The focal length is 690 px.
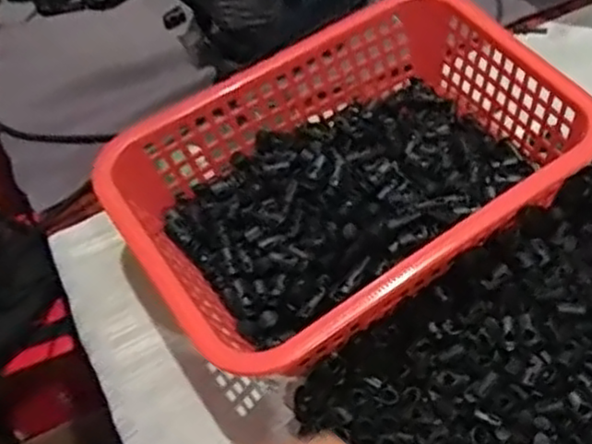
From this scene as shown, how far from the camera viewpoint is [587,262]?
436mm

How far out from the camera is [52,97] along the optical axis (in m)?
0.667

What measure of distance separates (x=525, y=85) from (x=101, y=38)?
1.249 ft

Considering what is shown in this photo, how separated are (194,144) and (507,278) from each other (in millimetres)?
245

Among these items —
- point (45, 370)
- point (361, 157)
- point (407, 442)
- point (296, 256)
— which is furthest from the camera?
point (45, 370)

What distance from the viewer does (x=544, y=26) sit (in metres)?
0.630

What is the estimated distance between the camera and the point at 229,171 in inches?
21.44

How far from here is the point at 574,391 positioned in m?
0.381

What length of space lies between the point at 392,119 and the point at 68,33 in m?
0.321

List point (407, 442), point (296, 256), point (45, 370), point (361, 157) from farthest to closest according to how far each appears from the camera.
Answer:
point (45, 370) > point (361, 157) > point (296, 256) > point (407, 442)

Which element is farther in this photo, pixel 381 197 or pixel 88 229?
pixel 88 229

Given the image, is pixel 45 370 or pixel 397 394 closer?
pixel 397 394

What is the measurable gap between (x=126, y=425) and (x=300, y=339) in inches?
5.76

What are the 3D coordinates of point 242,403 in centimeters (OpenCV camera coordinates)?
(-3.4, 12.0, 46.0)

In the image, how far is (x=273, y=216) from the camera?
0.496m

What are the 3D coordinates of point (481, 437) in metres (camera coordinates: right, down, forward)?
(0.107, 0.125, 0.380)

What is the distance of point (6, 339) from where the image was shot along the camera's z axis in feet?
2.493

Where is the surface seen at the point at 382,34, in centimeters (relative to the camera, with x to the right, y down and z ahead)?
(7.0, -14.3, 56.1)

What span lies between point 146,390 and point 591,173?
0.347 meters

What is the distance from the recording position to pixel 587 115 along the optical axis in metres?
0.443

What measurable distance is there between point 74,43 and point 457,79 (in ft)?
1.131

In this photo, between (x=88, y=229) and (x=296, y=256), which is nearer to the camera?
(x=296, y=256)

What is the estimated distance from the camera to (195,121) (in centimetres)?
52.9
